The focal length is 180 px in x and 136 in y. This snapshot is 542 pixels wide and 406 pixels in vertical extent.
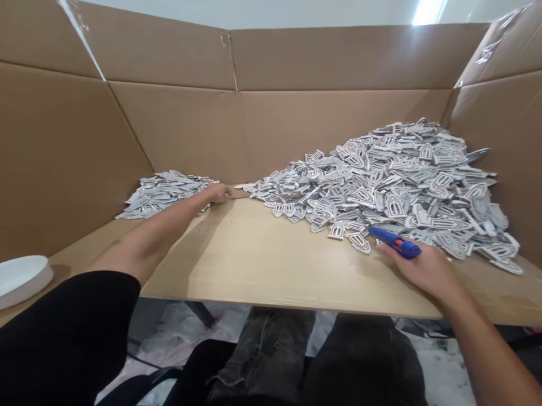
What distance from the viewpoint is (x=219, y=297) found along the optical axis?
314 mm

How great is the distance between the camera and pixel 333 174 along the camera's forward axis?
1.763ft

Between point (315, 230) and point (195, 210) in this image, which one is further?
point (315, 230)

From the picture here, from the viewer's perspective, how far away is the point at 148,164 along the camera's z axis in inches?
27.40

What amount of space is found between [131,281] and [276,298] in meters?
0.213

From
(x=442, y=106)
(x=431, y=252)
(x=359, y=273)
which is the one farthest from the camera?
(x=442, y=106)

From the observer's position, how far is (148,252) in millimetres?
268

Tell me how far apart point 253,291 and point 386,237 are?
27.4cm

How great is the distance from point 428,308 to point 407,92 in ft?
2.633

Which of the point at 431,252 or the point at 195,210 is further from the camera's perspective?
the point at 195,210

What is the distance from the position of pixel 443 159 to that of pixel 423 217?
0.777 ft

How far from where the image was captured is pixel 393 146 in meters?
0.527

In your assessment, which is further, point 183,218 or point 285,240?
point 285,240

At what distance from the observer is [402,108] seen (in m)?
0.585

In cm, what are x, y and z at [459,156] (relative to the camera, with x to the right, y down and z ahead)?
(51.9, -16.9, 45.5)

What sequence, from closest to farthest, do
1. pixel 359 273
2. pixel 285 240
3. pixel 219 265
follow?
pixel 359 273
pixel 219 265
pixel 285 240

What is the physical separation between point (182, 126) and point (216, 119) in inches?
4.87

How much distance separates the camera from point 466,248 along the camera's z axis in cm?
36.0

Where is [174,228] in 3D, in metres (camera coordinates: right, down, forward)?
(-0.167, 0.060, 0.327)

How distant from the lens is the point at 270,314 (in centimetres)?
39.2

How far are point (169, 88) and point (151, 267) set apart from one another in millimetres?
674

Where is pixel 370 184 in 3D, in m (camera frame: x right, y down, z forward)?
(0.291, -0.073, 0.500)

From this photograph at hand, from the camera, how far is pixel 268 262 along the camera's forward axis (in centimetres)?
38.3
